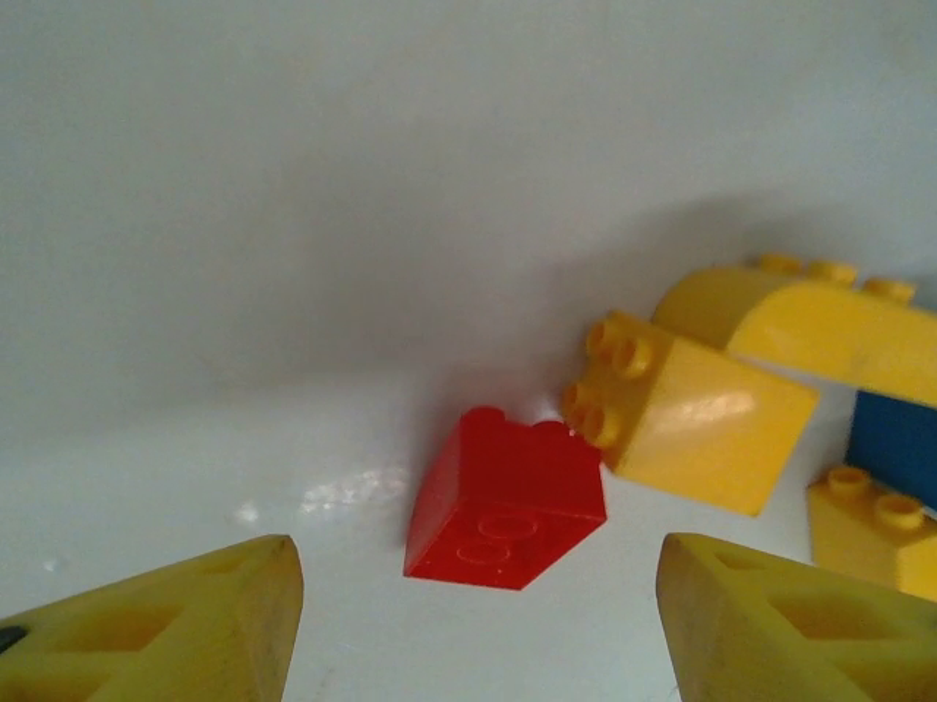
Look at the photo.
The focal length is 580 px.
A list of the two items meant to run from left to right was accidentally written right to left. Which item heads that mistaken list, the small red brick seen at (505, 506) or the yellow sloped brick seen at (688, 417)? The yellow sloped brick
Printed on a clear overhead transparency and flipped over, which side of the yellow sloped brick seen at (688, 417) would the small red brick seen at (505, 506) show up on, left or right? Right
